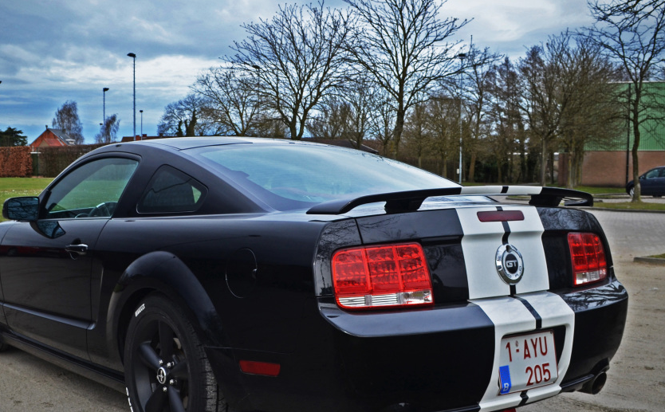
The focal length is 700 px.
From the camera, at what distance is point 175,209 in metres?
3.18

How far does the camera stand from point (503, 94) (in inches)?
1600

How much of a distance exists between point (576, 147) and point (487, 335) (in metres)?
42.6

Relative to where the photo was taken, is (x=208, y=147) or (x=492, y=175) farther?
(x=492, y=175)

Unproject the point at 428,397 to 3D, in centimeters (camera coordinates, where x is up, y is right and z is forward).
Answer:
(-67, 34, 248)

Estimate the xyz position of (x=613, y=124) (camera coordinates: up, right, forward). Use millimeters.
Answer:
(4462, 15433, 39902)

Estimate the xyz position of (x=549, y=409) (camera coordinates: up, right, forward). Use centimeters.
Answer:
(-109, 116, 381)

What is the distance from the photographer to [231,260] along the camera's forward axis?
2681 mm

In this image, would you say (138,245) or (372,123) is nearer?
(138,245)

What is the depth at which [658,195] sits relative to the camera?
3546 centimetres

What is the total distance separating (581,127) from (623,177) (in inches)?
688

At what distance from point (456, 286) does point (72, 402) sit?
7.80 feet

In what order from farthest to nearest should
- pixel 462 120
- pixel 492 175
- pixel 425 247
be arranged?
pixel 492 175 > pixel 462 120 > pixel 425 247

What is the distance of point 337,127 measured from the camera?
1295 inches

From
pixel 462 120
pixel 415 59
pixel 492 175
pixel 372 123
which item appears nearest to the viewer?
pixel 415 59

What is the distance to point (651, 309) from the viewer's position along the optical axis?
6826 millimetres

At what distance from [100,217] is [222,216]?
40.4 inches

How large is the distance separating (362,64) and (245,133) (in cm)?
692

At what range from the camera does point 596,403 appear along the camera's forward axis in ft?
12.9

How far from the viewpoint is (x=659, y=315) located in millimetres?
6552

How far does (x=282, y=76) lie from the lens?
29.4 metres

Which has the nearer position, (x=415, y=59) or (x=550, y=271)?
(x=550, y=271)

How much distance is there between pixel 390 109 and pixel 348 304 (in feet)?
87.9
